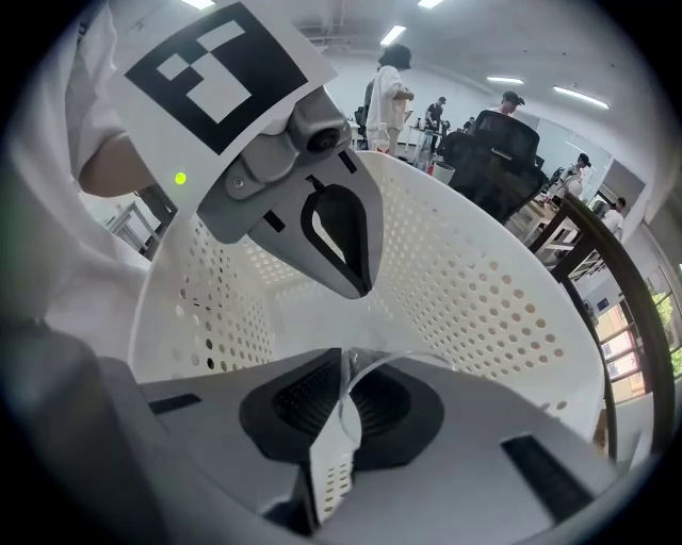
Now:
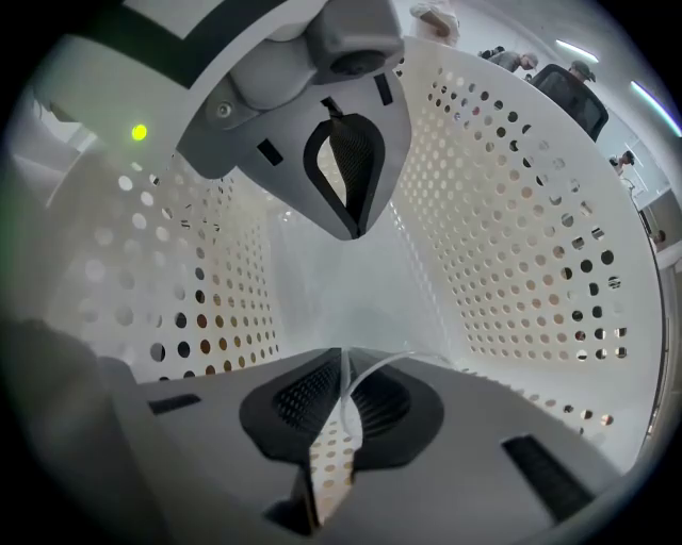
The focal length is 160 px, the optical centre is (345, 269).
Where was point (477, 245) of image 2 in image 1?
[430, 303]
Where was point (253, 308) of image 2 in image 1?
hidden
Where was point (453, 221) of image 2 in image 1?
[410, 288]
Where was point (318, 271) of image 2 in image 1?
[313, 340]
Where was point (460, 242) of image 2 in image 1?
[419, 302]
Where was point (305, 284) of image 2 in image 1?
[303, 352]
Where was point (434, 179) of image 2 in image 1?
[392, 258]
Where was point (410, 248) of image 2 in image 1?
[385, 310]
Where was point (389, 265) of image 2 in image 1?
[370, 327]
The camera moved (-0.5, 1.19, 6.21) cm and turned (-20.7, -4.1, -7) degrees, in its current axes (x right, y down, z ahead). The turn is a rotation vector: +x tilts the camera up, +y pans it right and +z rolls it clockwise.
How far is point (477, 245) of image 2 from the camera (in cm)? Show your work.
Same point in image 1: (430, 303)
Lens distortion: too large to triangulate
Depth by eye ≈ 13.0 cm
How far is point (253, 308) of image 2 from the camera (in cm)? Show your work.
Same point in image 1: hidden, so can't triangulate
Depth by eye ≈ 14.3 cm
